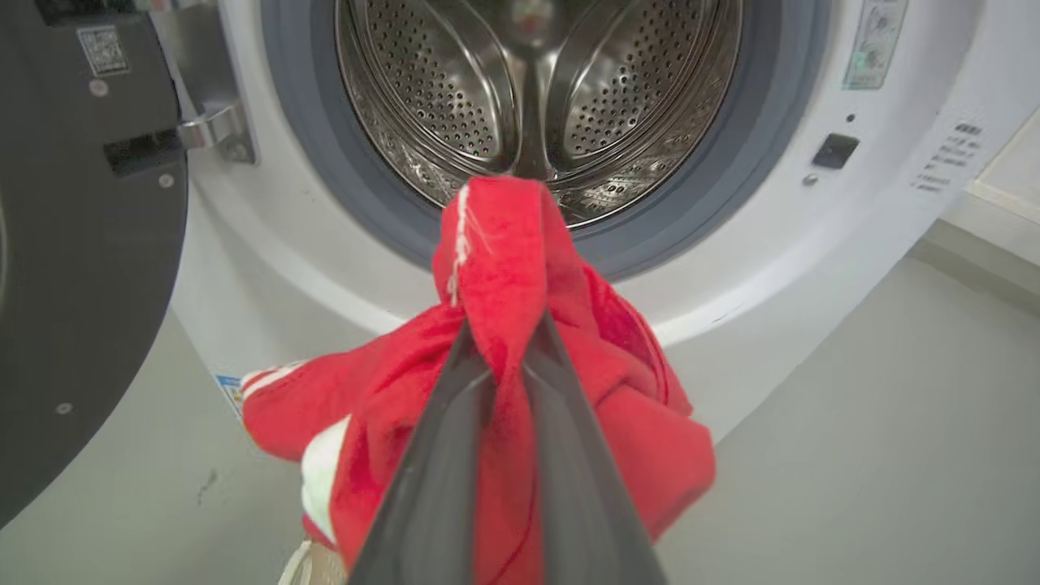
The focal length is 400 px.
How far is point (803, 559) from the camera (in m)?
0.512
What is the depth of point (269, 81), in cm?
25.4
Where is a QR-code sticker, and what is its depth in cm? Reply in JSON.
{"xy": [104, 50], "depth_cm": 18.2}
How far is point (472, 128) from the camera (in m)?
0.660
